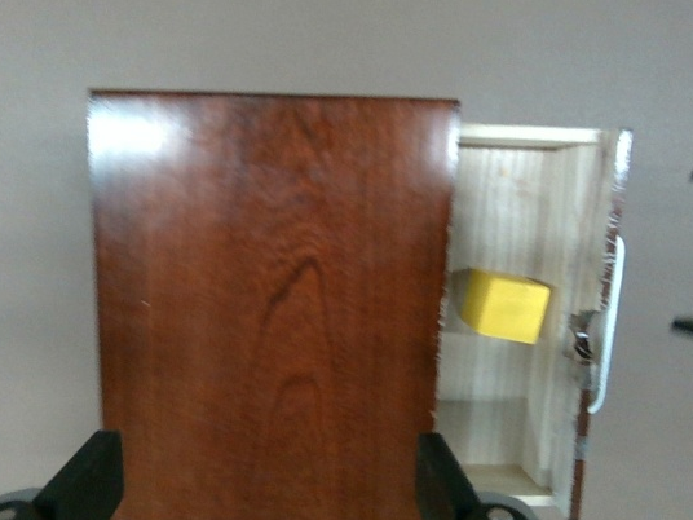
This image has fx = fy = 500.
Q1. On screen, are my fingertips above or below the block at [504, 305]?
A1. below

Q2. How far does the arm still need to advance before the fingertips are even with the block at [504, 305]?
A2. 24.7 cm

